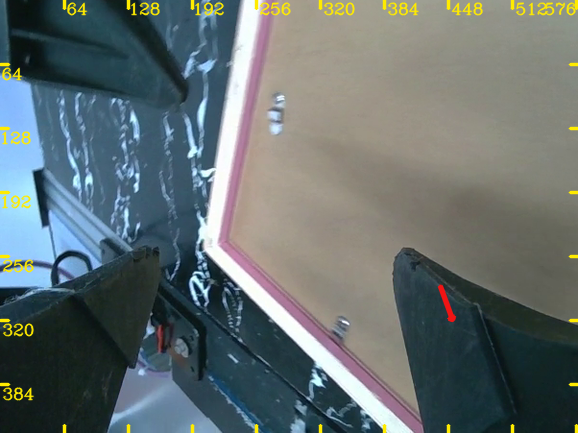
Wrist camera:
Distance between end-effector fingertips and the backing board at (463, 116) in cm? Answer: 8.9 cm
